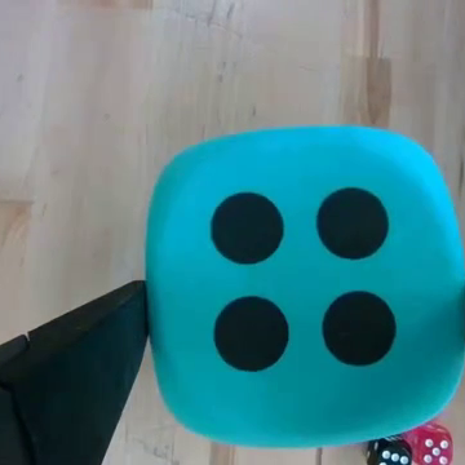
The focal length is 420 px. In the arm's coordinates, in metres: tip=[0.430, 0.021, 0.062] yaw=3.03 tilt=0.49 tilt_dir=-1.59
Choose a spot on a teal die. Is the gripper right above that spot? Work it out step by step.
Teal die: at (306, 287)
Going straight down, the gripper lands at: (317, 301)
Gap right in the picture: about -0.002 m
Gap up in the picture: about 0.004 m
Picture right, in the arm's axes = (cos(yaw), sin(yaw)) = (cos(3.03), sin(3.03)) = (-0.994, 0.111)
Picture up, in the arm's axes = (-sin(yaw), cos(yaw)) = (-0.111, -0.994)
Move = gap right * picture right + gap up * picture up = -0.002 * (-0.994, 0.111) + 0.004 * (-0.111, -0.994) = (0.002, -0.004) m
New position = tip + move = (0.430, 0.021) + (0.002, -0.004) = (0.432, 0.017) m
Length of the move = sqrt(0.002^2 + (-0.004)^2) = 0.004 m
Lined up (within 0.02 m)? 0.004 < 0.02, so yes
